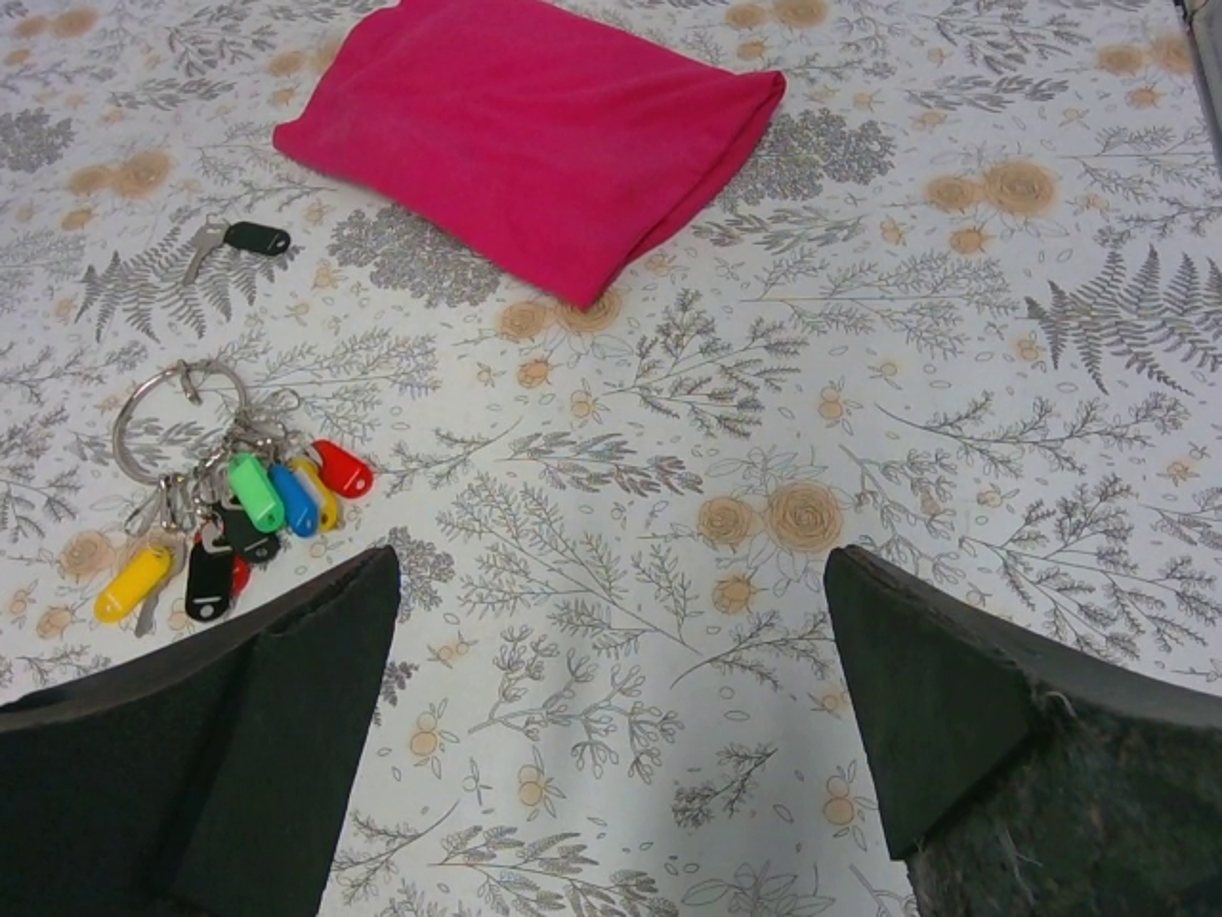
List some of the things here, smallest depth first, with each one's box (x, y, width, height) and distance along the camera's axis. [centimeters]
key with black tag: [185, 523, 52, 100], 38.9 cm
key with black tag: [212, 495, 69, 70], 40.3 cm
key ring with colorful tags: [95, 359, 277, 277], 41.0 cm
red cloth: [273, 0, 512, 309], 49.1 cm
key with black tag: [223, 222, 69, 34], 50.2 cm
key with black tag: [181, 220, 48, 67], 51.2 cm

